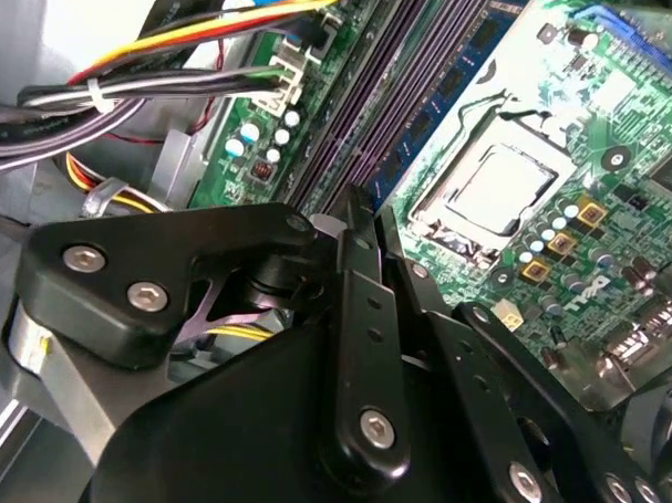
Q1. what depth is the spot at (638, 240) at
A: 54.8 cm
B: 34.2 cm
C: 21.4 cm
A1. C

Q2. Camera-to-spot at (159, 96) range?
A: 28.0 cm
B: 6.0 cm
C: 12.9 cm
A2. C

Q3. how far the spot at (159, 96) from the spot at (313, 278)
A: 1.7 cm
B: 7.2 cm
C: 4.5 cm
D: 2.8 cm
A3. B

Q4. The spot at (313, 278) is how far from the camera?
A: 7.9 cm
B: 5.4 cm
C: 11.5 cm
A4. C

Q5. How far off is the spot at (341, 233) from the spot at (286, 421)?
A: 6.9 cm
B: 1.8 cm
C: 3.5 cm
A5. A

